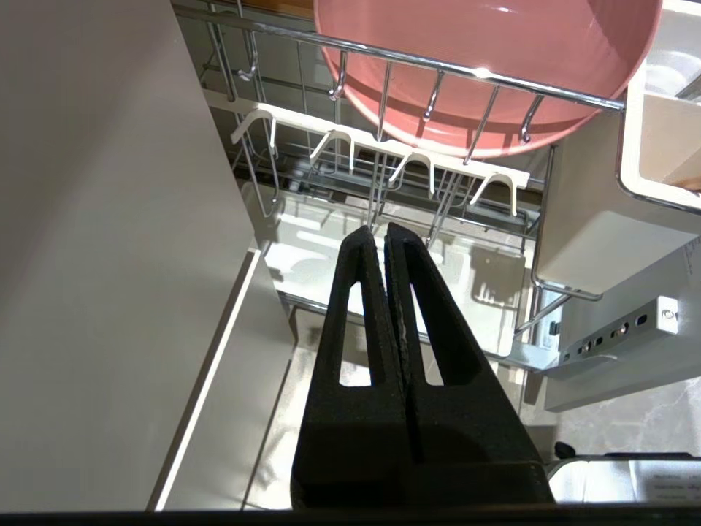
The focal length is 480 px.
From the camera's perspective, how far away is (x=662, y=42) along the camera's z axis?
333 mm

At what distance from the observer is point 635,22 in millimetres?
270

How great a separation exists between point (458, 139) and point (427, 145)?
2.3cm

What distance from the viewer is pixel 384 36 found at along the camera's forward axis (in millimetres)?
325

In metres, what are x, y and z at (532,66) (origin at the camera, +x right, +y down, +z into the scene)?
(0.119, -0.128, 0.316)

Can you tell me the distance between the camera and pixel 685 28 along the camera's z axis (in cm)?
32.3

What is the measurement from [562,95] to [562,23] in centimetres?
4.4

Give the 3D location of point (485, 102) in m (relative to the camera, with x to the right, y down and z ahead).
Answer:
(0.095, -0.113, 0.339)

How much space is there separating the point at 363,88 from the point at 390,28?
0.141ft

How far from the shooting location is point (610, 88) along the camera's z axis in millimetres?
294

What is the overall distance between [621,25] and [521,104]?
71mm

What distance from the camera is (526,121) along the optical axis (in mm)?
333

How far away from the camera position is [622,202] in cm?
28.9

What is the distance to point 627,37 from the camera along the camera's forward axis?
276 mm

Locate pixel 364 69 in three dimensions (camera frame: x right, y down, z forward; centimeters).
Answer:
(0.9, -13.4, 33.3)

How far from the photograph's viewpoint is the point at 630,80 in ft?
0.93

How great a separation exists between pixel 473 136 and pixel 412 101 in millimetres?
52
